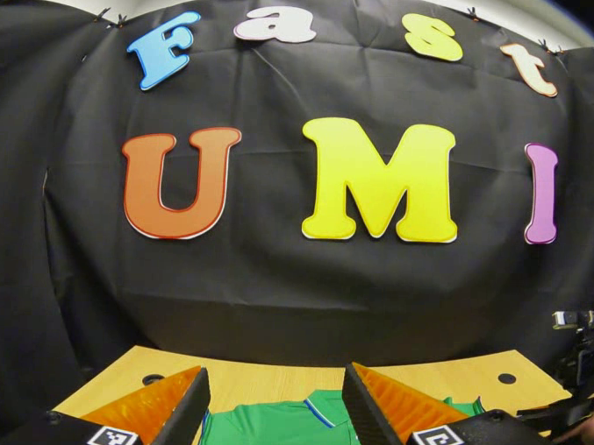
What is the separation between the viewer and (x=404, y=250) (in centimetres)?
56.0

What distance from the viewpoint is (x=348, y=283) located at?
1.842ft

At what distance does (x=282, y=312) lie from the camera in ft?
1.863

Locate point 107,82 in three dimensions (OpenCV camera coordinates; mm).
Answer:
(-525, -487, 575)

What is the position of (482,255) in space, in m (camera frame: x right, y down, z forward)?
(0.430, 0.070, 0.546)

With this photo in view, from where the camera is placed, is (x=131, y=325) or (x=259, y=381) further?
(x=131, y=325)

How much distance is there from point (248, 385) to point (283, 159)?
537mm

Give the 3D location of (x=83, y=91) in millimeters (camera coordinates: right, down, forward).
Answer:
(-603, -472, 557)

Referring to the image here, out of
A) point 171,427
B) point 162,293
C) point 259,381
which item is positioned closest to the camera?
point 171,427

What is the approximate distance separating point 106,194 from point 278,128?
453 mm

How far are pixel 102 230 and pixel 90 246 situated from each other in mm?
55

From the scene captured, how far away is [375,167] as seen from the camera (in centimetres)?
56.5

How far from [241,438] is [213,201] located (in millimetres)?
523

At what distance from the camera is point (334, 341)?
566 millimetres

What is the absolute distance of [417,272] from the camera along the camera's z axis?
1.825 ft

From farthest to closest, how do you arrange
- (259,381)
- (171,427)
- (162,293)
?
1. (162,293)
2. (259,381)
3. (171,427)

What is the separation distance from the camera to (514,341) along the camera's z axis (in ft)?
1.776

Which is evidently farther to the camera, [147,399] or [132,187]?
[132,187]

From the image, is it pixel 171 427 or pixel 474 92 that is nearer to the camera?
pixel 171 427

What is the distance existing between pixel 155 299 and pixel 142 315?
0.074m

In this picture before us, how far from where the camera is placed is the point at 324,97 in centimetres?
57.0

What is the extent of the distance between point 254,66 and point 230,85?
8.2cm

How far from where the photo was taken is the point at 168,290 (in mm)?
581
